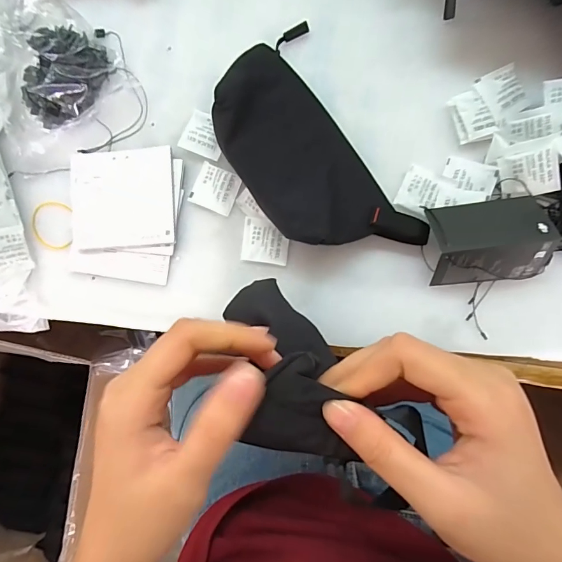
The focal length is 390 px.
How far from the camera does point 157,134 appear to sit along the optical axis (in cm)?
38.2

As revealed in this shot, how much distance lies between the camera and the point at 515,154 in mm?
319

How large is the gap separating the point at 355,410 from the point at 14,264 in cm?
35.9

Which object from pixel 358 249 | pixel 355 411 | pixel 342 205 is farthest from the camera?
pixel 358 249

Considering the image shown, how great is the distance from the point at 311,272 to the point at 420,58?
21.9 cm

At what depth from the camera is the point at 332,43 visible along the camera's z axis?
14.38 inches

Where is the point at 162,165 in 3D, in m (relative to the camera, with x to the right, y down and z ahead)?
(-0.112, -0.109, 0.370)

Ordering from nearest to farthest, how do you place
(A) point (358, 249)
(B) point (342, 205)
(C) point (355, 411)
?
(C) point (355, 411)
(B) point (342, 205)
(A) point (358, 249)

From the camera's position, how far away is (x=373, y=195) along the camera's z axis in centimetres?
32.9

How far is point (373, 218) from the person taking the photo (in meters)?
0.323

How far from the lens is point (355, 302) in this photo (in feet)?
1.132

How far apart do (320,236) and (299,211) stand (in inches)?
1.07

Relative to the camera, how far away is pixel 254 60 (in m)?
0.344

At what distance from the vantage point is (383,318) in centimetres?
33.8

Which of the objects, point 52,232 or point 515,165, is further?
point 52,232

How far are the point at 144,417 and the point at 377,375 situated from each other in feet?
0.338

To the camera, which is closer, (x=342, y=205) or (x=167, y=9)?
(x=342, y=205)

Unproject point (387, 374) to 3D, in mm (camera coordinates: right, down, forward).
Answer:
(46, 41, 169)

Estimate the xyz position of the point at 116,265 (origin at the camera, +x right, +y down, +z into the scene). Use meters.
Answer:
(-0.159, -0.015, 0.378)

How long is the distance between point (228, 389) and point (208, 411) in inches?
0.47

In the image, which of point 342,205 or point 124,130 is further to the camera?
point 124,130

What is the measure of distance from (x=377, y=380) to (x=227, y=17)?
0.371 metres

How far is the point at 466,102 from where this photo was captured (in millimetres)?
335
